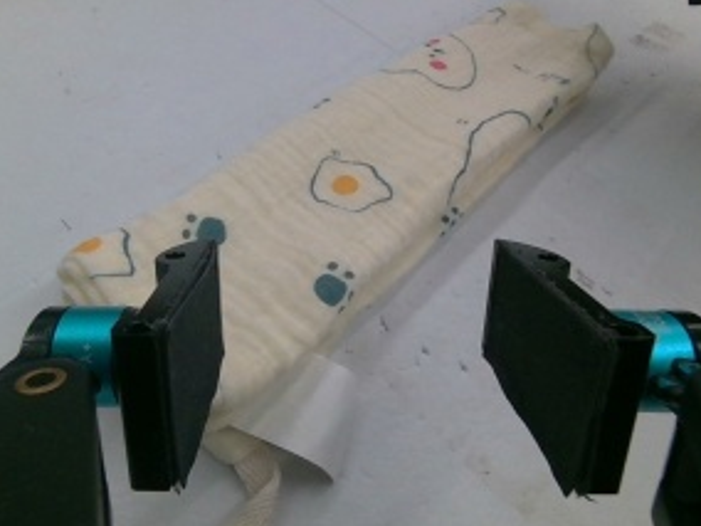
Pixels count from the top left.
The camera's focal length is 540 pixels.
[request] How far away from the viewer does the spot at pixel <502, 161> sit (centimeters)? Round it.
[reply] 24 cm
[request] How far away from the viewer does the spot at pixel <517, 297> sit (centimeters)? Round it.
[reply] 9 cm
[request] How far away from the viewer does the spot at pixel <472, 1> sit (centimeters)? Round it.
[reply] 35 cm
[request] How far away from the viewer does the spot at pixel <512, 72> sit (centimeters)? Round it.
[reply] 27 cm
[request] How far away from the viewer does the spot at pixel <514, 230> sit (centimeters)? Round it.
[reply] 24 cm
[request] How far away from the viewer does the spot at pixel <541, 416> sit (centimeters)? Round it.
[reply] 8 cm
